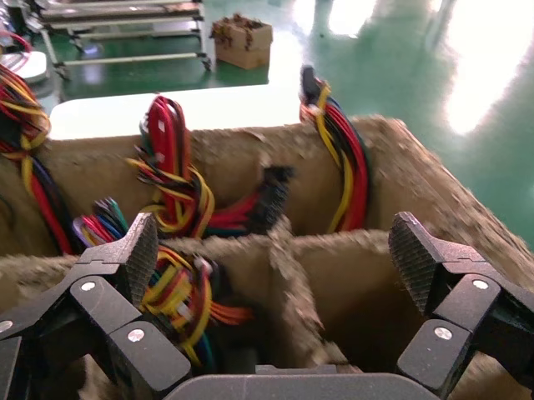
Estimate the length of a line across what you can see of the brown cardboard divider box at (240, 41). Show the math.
True size ≈ 47.0 cm
Endpoints: (212, 32), (270, 51)
Size in the image = √((270 - 212)² + (51 - 32)²) = 61 px
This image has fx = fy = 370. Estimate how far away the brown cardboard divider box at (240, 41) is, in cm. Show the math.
Depth = focal length × true size / size in the image = 370 × 47.0 / 61 = 285.1 cm
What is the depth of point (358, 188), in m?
0.259
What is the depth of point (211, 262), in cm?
18.6
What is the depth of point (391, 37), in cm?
343.1
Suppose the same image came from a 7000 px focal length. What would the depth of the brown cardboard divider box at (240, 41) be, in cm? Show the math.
Depth = focal length × true size / size in the image = 7000 × 47.0 / 61 = 5393.4 cm
